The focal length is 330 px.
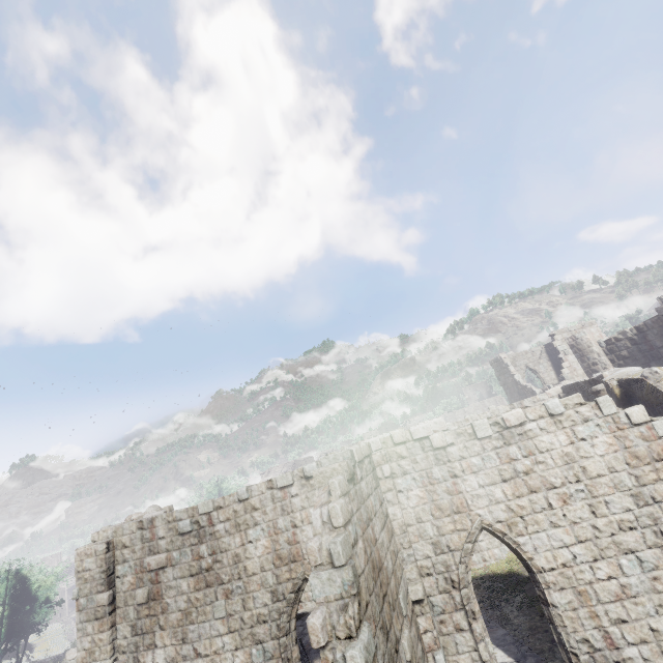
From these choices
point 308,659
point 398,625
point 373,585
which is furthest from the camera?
point 308,659

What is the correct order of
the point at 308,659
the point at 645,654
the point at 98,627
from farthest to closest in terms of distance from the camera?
the point at 308,659
the point at 98,627
the point at 645,654

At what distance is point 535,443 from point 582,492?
1.45 m

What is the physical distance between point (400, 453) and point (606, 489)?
5.07 m

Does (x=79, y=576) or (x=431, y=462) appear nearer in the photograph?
(x=431, y=462)

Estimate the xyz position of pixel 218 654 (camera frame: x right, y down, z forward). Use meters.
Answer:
(-3.33, 9.47, 9.73)

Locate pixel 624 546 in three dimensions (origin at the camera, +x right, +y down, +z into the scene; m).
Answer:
(6.97, 5.12, 7.90)

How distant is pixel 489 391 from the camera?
7975 cm

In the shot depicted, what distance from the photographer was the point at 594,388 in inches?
510

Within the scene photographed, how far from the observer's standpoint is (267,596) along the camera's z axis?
981cm

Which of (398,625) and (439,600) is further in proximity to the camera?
(439,600)

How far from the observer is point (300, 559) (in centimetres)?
981

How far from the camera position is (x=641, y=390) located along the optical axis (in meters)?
11.4

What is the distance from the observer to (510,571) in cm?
1462

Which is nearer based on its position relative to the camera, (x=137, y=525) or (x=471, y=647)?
(x=471, y=647)

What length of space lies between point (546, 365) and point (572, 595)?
26.8 metres

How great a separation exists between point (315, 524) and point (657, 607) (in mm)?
8226

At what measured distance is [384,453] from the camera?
981cm

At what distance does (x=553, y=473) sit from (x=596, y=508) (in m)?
1.11

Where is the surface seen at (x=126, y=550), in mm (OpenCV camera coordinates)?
(-7006, 7503, 11352)

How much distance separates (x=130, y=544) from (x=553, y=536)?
13.1 m

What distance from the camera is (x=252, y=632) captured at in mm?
9656

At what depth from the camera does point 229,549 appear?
34.5 ft
